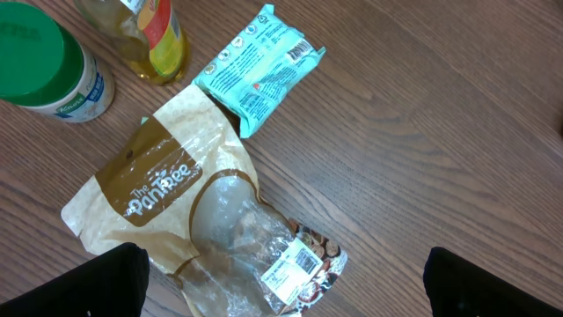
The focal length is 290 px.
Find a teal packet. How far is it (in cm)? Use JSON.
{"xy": [249, 77], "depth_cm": 26.9}
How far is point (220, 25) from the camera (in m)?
0.297
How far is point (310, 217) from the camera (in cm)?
29.1
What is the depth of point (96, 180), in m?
0.226
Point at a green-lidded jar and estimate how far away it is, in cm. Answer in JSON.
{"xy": [55, 79], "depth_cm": 19.5}
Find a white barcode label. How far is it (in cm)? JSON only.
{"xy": [302, 48], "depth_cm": 28.5}
